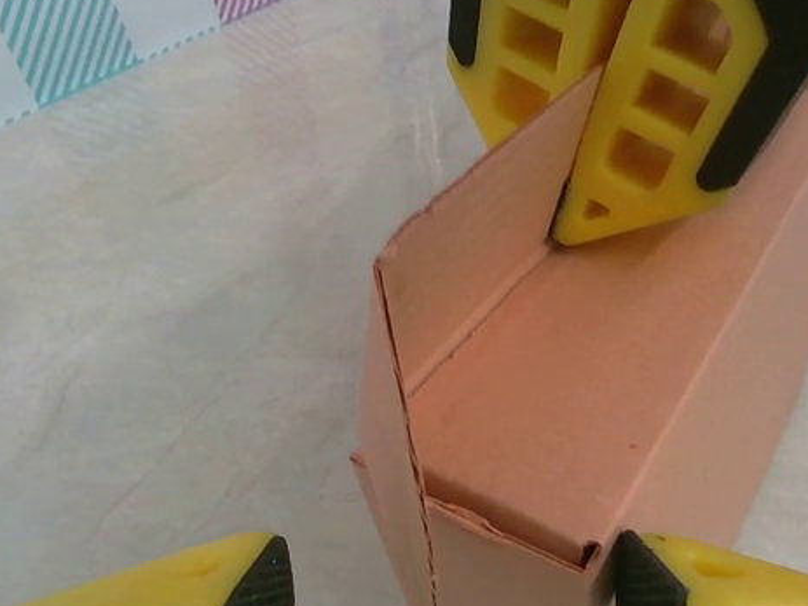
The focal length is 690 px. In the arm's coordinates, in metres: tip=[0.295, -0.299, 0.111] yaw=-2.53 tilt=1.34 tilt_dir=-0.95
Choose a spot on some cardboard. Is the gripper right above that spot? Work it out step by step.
Cardboard: at (561, 397)
Where the gripper would land: (456, 581)
Offset right in the picture ≈ 0.017 m
Offset up in the picture ≈ 0.023 m
Picture right, in the arm's axes = (cos(yaw), sin(yaw)) = (cos(-2.53), sin(-2.53)) = (-0.819, -0.574)
Picture up, in the arm's axes = (-sin(yaw), cos(yaw)) = (0.574, -0.819)
Move = offset right × picture right + offset up × picture up = 0.017 × (-0.819, -0.574) + 0.023 × (0.574, -0.819) = (-0.001, -0.029) m
Target = tip + move = (0.295, -0.299) + (-0.001, -0.029) = (0.294, -0.328) m
Distance to move = √((-0.001)² + (-0.029)²) = 0.029 m
Lined up (within 0.02 m)? 0.029 ≥ 0.02, so no
